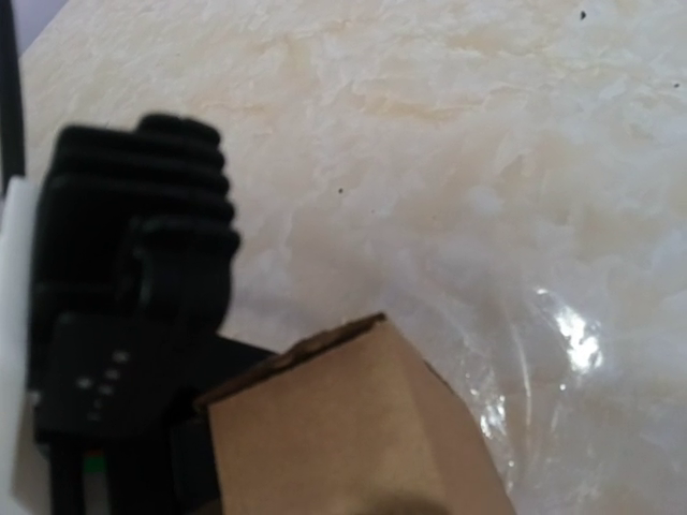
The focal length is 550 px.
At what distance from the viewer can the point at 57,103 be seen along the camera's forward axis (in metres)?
0.438

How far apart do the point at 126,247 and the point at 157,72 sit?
1.219 feet

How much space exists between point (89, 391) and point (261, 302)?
0.584 ft

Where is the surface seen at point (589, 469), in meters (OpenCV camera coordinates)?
(0.082, 0.069, 0.163)

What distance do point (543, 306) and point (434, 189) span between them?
73 millimetres

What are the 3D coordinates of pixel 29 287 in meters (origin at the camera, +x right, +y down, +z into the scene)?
(-0.034, 0.003, 0.055)

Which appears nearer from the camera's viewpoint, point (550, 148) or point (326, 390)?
point (326, 390)

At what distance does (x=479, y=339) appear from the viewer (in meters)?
0.200

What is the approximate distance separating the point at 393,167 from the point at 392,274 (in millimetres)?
55

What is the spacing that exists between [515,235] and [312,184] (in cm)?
10.4

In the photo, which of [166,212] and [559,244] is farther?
[559,244]

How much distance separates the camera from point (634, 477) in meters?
0.156

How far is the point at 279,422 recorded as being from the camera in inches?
4.53

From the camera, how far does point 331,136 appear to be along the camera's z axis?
28.0cm

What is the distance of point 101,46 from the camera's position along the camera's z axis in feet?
1.492

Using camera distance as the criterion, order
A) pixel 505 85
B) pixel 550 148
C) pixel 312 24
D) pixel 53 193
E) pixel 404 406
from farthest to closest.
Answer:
pixel 312 24 > pixel 505 85 > pixel 550 148 > pixel 404 406 > pixel 53 193

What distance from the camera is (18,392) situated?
0.065 meters

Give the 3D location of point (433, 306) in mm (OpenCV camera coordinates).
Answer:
(37, 19, 213)

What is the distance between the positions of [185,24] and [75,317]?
41.0 cm

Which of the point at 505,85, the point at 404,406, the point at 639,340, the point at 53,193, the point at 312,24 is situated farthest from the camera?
the point at 312,24

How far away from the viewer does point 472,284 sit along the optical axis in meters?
0.211

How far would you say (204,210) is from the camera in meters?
0.068

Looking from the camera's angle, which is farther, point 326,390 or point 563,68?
point 563,68
